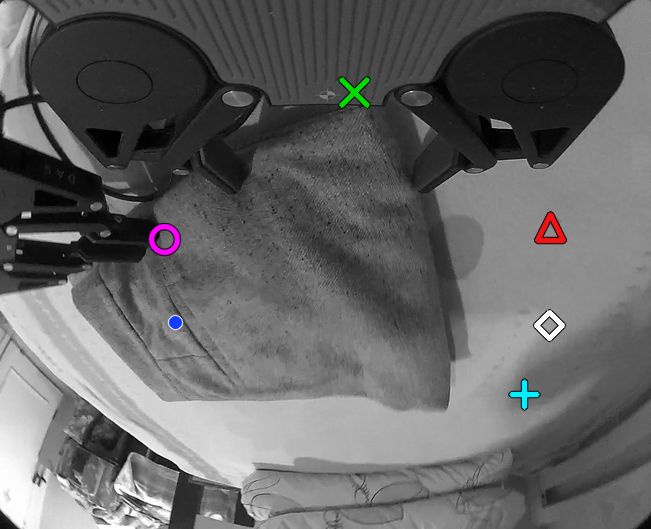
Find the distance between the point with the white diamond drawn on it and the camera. 23.0 cm.
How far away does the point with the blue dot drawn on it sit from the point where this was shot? The depth is 19.6 cm.
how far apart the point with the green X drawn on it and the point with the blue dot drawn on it roughly 19.6 cm
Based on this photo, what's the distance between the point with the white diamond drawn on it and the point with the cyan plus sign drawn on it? My estimate is 16.2 cm.
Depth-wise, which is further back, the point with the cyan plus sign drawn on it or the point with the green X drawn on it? The point with the cyan plus sign drawn on it is the more distant one.
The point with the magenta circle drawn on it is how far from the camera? Close to 17.3 cm.
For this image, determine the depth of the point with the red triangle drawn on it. The camera is 16.7 cm from the point with the red triangle drawn on it.
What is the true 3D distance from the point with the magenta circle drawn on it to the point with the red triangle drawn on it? They're about 25.6 cm apart.
